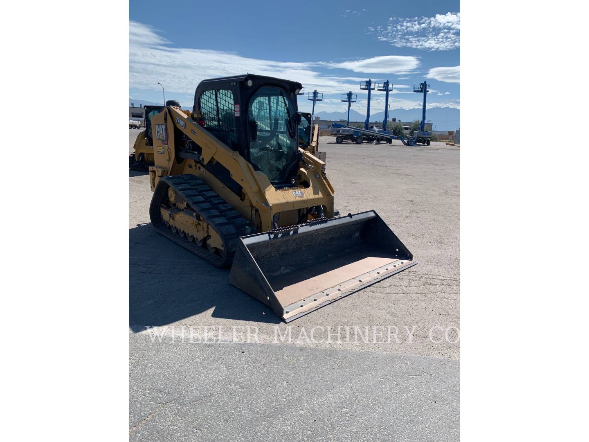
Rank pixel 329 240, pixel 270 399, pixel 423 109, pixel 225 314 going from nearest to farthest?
pixel 270 399 < pixel 225 314 < pixel 329 240 < pixel 423 109

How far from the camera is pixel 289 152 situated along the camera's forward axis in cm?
634

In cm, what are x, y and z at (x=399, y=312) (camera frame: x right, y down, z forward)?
(115, 100, 421)

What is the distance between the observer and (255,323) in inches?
153

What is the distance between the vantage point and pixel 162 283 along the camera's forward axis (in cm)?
477

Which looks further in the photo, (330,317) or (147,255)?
(147,255)

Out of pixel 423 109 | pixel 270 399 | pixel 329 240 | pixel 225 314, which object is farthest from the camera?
pixel 423 109

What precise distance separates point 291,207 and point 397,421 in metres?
3.38

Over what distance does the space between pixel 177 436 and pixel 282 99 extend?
16.5 feet

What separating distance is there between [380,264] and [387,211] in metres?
3.71

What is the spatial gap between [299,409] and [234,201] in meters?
3.64

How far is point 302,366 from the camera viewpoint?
320 cm

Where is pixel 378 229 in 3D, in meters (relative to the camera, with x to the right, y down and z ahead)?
(1.31, 0.14, 5.96)

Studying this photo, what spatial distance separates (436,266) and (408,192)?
254 inches

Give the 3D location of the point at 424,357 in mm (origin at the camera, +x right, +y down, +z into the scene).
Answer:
(1150, 1212, 3387)

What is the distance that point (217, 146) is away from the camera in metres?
5.79

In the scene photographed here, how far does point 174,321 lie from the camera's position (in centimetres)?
386

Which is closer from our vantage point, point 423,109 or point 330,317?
point 330,317

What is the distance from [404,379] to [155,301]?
2.74m

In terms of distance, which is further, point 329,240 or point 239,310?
point 329,240

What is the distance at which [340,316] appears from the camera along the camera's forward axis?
408 centimetres

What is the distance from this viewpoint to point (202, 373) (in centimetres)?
306

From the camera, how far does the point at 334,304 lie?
4363 mm
